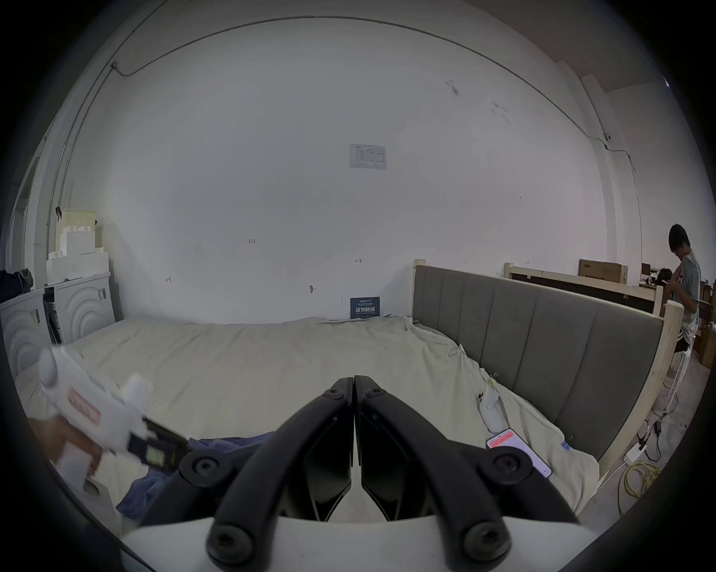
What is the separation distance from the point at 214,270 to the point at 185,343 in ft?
1.620

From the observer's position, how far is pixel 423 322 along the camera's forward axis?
40.34 inches

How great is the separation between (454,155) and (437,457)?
1.617 metres

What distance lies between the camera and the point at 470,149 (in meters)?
1.189

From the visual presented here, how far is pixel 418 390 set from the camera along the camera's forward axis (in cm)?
51.7

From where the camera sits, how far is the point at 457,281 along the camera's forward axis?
2.455 feet

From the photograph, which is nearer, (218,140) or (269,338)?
(269,338)

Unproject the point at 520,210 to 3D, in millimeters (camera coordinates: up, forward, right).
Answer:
(624, 1336, 1328)

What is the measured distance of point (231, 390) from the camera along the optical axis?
0.488 metres

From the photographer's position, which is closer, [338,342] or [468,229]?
[338,342]

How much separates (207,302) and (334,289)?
2.629 feet

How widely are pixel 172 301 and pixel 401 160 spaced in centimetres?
171.9

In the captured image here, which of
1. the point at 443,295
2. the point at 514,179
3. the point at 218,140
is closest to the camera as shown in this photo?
the point at 443,295

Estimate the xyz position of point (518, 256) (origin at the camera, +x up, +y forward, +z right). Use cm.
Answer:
(24.4, 140.3, 130.3)

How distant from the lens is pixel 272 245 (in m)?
1.110

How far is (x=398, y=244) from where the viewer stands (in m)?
1.229

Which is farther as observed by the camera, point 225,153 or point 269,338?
point 225,153

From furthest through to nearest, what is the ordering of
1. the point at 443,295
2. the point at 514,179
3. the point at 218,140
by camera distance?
the point at 514,179
the point at 218,140
the point at 443,295

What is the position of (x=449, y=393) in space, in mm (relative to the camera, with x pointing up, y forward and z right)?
(-283, 481, 241)

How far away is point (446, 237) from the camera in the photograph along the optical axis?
1.271 meters

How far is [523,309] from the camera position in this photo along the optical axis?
0.428m

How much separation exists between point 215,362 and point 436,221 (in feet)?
4.495

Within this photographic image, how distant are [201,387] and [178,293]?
92.8 cm
